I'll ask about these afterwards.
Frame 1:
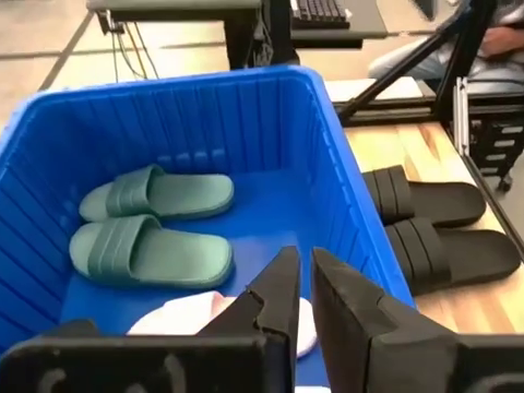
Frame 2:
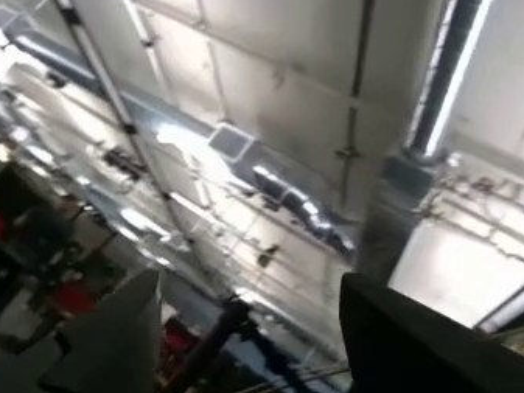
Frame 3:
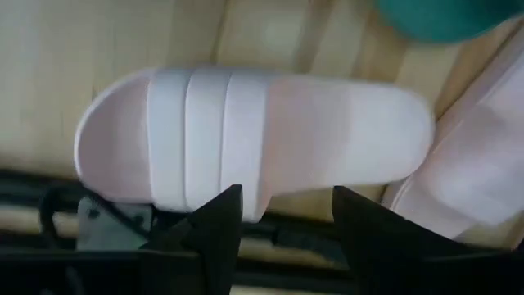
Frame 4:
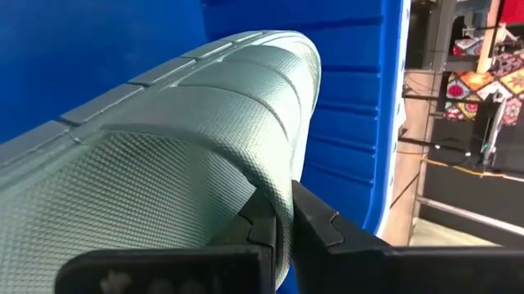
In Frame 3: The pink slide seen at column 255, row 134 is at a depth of 14.7 cm.
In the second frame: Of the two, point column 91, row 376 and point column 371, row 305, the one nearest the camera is point column 91, row 376.
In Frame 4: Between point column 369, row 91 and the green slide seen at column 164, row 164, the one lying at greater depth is point column 369, row 91.
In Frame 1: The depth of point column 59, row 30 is 282.7 cm.
